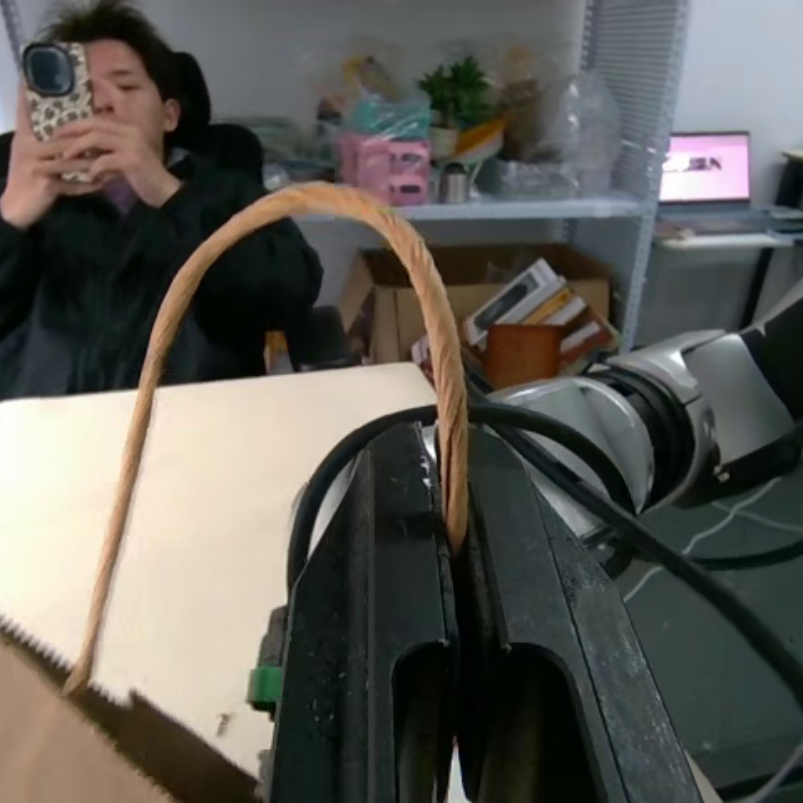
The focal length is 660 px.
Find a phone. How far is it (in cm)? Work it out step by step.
Pixel: (61, 99)
Edge pixels: (25, 93), (90, 84)
Size in the image = sqrt((90 - 25)^2 + (93 - 84)^2) = 66 px
Actual size: about 7.8 cm
Distance from the camera = focal length * actual size / size in the image = 660 * 7.8 / 66 = 78.0 cm
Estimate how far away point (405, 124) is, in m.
1.427
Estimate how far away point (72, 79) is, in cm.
78.7
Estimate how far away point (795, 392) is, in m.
0.274
